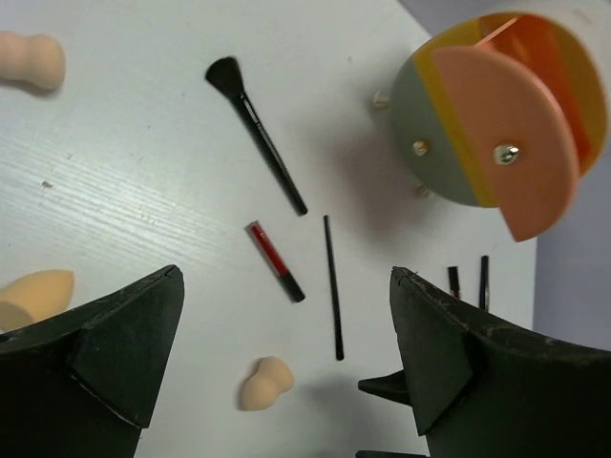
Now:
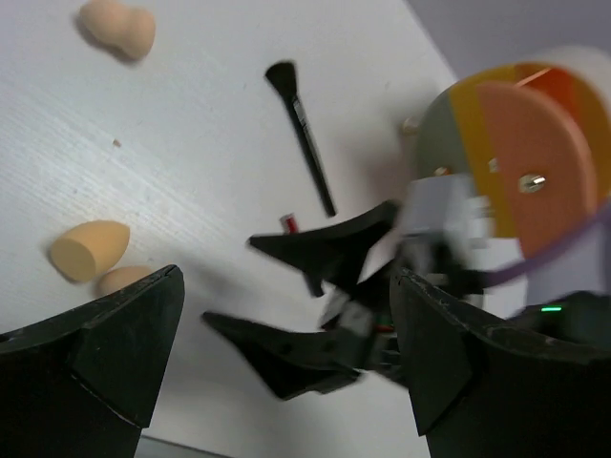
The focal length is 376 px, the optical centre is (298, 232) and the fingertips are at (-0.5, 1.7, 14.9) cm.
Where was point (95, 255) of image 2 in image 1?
[33, 312]
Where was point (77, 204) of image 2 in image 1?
[13, 258]
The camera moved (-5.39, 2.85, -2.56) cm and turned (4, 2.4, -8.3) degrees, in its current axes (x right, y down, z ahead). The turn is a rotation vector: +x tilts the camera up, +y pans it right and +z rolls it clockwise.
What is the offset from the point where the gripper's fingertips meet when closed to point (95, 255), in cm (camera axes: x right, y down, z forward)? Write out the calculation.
In image 1: (33, 312)
Lens distortion: small
Without the rotation = (33, 312) rotated by (-4, -2.4, 8.3) degrees = (-7, 300)
Parallax in x = -7 - 95 = -102 px
Pixels from centre = -7 - 298 = -305 px
Depth = (focal length × move right - pixels from centre × move ahead) / parallax = (376 × (-5.39) - (-305) × (-2.56)) / (-102) = (-2026.64 - 780.8) / (-102) = -2807.44 / (-102) = 27.5 cm
Right of the camera ≈ -15.0 cm
Down from the camera ≈ 1.7 cm
Offset = (right, down, depth) - fingertips = (-15.0, 1.7, 27.5) - (-0.5, 1.7, 14.9) = (-14.5, 0.0, 12.6) cm
Would the fingertips close on that exact spot? no
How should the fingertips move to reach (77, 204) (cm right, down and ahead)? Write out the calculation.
In image 1: (13, 258)
Lens distortion: small
Without the rotation = (13, 258) rotated by (-4, -2.4, 8.3) degrees = (-16, 241)
Parallax in x = -16 - 77 = -93 px
Pixels from centre = -16 - 298 = -314 px
Depth = (focal length × move right - pixels from centre × move ahead) / parallax = (376 × (-5.39) - (-314) × (-2.56)) / (-93) = (-2026.64 - 803.84) / (-93) = -2830.48 / (-93) = 30.4 cm
Right of the camera = (x - centre x) × depth / focal length = (77 - 298) × 30.4 / 376 = -17.9 cm
Down from the camera = (y - centre y) × depth / focal length = (204 - 232) × 30.4 / 376 = -2.3 cm
Offset = (right, down, depth) - fingertips = (-17.9, -2.3, 30.4) - (-0.5, 1.7, 14.9) = (-17.4, -4.0, 15.5) cm
Would the fingertips close on that exact spot? no
